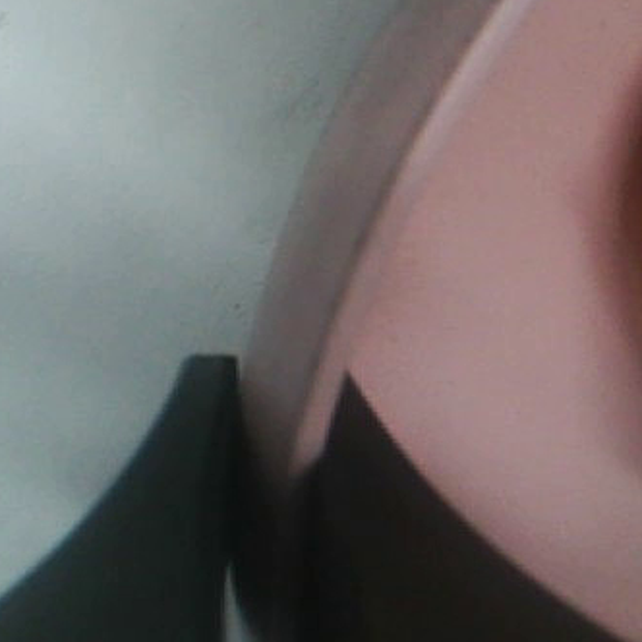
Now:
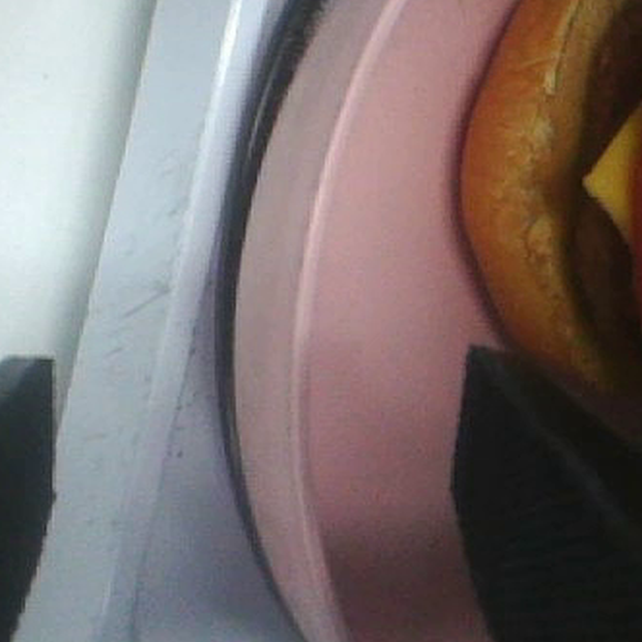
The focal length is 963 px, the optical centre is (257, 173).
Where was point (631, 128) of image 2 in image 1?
out of view
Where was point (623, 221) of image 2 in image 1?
out of view
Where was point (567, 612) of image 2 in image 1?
on the gripper
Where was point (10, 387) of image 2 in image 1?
on the gripper
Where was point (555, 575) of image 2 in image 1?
on the gripper
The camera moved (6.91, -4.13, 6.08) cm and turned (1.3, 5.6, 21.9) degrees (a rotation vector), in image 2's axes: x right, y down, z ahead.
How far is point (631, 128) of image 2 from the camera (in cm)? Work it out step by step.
In image 1: out of view, so can't triangulate
Depth ≈ 17.9 cm
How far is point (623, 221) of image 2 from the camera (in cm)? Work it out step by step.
In image 1: out of view, so can't triangulate
Depth ≈ 17.6 cm
